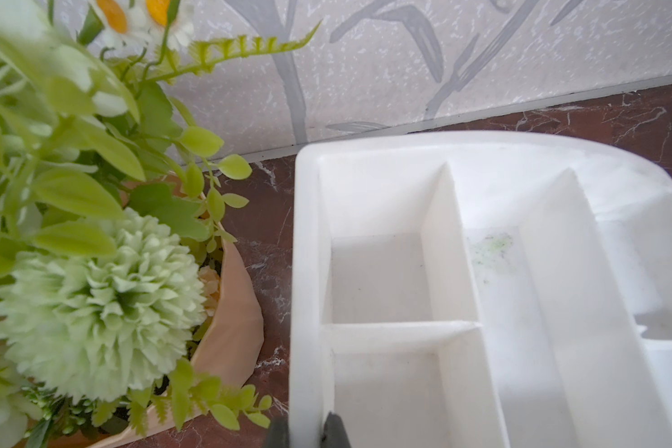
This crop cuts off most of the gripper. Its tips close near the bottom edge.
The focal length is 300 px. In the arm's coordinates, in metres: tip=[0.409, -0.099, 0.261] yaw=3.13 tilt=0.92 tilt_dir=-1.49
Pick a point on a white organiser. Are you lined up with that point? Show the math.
White organiser: pixel (515, 313)
Going straight down, the gripper lands at: (307, 431)
Offset right in the image ≈ 0.096 m
Offset up in the image ≈ 0.046 m
Image right, in the arm's axes = (cos(yaw), sin(yaw)) = (cos(3.13), sin(3.13)) = (-1.000, 0.012)
Image up, in the arm's axes = (-sin(yaw), cos(yaw)) = (-0.012, -1.000)
Move = offset right × image right + offset up × image up = 0.096 × (-1.000, 0.012) + 0.046 × (-0.012, -1.000) = (-0.097, -0.045) m
Target = tip + move = (0.409, -0.099) + (-0.097, -0.045) = (0.312, -0.144) m
Length of the move = √((-0.097)² + (-0.045)²) = 0.107 m
Lined up (within 0.02 m)? 0.107 ≥ 0.02, so no
